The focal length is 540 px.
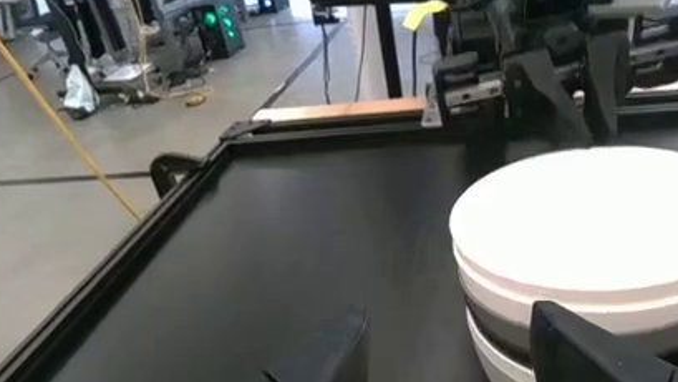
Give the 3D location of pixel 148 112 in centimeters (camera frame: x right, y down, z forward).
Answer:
(-138.4, -56.8, 420.2)

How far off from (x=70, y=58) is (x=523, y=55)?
469.0 centimetres

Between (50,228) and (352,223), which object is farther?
(50,228)

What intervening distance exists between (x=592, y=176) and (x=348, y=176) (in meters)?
0.390

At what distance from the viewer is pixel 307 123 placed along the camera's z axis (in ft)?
2.748

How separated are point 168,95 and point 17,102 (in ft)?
5.381

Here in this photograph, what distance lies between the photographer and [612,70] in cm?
35.4

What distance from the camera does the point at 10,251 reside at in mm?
2646

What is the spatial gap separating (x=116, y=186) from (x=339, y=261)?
9.255 feet

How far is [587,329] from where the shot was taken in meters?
0.085

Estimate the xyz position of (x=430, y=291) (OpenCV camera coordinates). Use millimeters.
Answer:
(80, 88, 458)

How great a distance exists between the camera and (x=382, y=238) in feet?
1.790

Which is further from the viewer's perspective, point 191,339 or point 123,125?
point 123,125

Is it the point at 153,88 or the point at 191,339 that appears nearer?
the point at 191,339

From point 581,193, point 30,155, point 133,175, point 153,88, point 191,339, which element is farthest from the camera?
point 153,88

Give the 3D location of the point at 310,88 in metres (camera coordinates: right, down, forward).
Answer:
(-0.181, -0.706, 3.883)

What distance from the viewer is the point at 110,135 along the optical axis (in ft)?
12.774

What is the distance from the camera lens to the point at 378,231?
559 mm

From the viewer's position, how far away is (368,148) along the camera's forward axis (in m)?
0.752

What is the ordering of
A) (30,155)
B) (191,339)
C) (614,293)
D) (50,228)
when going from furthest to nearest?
(30,155)
(50,228)
(191,339)
(614,293)

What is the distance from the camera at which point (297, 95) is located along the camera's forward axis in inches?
149.50

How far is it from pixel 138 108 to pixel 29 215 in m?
1.538

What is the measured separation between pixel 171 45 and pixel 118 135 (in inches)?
51.70
